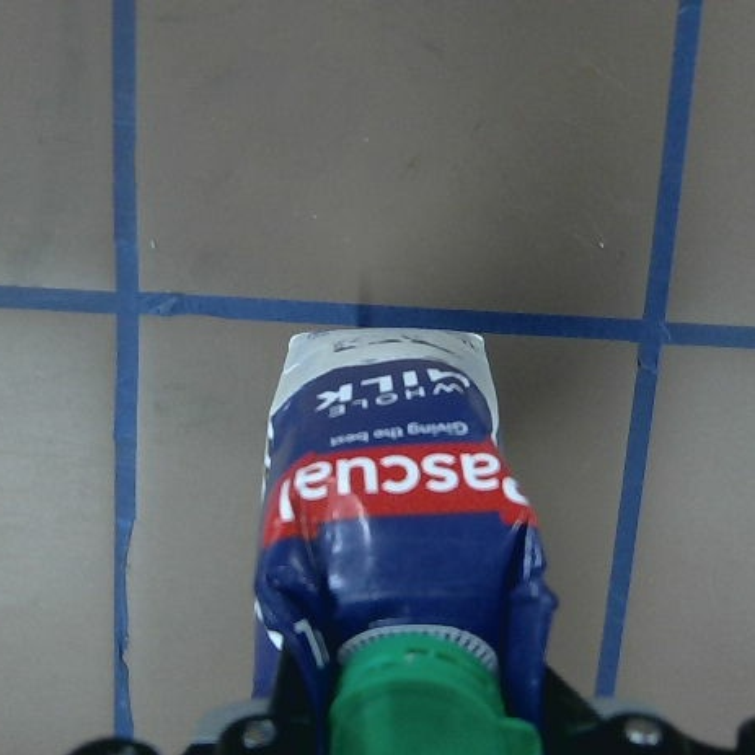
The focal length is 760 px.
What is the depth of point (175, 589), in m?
0.367
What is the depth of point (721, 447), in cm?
35.4
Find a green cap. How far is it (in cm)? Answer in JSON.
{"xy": [416, 716], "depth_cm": 12.1}
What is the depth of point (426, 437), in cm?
15.9
